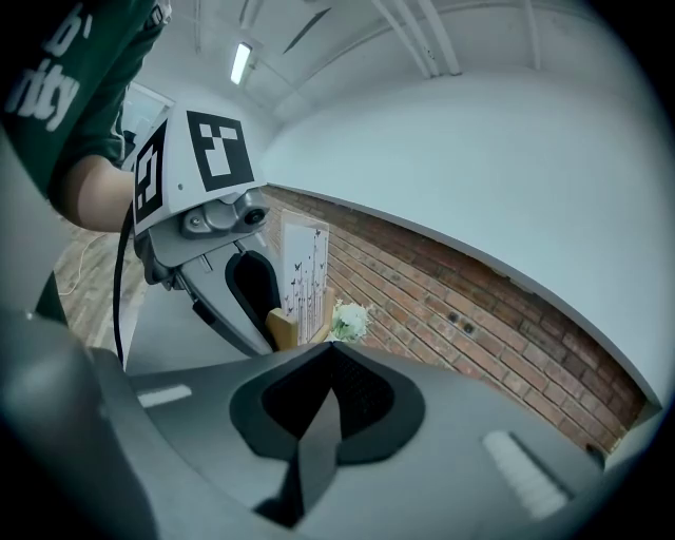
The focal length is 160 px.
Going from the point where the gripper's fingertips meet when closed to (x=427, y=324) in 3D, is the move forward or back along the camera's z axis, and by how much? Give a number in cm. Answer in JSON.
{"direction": "forward", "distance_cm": 46.8}

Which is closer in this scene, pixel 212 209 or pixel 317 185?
pixel 212 209

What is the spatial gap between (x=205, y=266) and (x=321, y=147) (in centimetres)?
165.1

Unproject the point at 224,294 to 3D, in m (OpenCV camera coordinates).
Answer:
(-0.080, 0.020, 0.099)

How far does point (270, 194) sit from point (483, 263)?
253.8 centimetres

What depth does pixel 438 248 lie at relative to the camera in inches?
24.52

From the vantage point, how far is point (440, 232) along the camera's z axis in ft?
1.705

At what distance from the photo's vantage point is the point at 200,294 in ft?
0.277

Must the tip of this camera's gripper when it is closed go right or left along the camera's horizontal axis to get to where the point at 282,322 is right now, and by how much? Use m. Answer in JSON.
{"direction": "left", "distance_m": 0.037}

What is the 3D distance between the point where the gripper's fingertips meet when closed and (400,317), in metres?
0.638

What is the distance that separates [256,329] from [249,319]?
11 mm

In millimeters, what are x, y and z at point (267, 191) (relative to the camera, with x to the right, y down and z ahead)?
(-1129, -1223, 2343)

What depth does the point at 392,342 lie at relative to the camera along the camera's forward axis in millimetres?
639

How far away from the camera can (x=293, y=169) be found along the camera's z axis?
1549mm

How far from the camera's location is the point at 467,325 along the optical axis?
1.571 feet

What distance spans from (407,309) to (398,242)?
0.326 meters

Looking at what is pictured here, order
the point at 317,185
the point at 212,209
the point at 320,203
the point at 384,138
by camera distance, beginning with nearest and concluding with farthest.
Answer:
the point at 212,209 → the point at 384,138 → the point at 317,185 → the point at 320,203

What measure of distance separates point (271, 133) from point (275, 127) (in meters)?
0.185

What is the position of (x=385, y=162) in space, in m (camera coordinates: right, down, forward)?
(0.264, -0.564, 0.762)

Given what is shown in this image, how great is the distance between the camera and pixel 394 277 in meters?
0.720

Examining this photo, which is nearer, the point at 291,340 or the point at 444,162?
the point at 291,340

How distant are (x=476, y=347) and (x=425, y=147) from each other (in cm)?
90.9

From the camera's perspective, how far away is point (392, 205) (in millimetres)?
679

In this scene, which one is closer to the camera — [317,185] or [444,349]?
[444,349]

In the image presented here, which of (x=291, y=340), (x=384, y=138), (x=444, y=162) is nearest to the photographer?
(x=291, y=340)

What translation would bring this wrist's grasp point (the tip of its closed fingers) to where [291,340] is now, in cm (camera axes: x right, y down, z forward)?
(-3.0, 0.7, 1.4)

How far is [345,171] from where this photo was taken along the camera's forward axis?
0.964 m
